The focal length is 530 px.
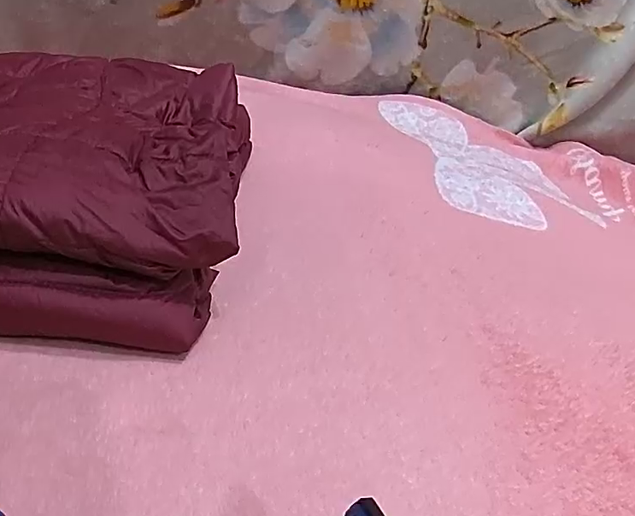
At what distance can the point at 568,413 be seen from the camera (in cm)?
23.1

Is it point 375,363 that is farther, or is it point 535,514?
point 375,363

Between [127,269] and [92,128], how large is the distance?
0.086 meters

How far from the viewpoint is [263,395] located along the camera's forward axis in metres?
0.199

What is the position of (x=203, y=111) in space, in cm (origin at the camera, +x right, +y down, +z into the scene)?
(-6.6, -9.3, 31.9)

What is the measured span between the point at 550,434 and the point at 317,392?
112 millimetres

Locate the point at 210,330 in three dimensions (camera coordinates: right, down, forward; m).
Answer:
(-0.047, 0.031, 0.226)

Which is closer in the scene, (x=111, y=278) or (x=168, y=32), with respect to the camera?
(x=111, y=278)

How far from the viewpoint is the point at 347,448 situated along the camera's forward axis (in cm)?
18.5

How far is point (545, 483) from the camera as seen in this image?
0.191m

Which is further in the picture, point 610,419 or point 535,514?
point 610,419

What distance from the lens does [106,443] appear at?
6.33 inches

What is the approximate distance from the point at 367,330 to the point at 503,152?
1.501 feet

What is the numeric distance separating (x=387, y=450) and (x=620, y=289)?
29.0 centimetres

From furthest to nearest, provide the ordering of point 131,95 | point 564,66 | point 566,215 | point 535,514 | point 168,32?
point 564,66, point 168,32, point 566,215, point 131,95, point 535,514

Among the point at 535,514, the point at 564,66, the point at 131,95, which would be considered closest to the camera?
the point at 535,514

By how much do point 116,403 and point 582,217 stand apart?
1.540ft

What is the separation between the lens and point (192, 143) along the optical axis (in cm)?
25.1

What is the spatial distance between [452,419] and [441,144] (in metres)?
0.411

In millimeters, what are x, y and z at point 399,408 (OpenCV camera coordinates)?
(35, 59, 210)

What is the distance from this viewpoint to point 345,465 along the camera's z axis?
0.178 meters

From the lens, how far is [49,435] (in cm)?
15.8

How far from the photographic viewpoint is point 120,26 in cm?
52.8
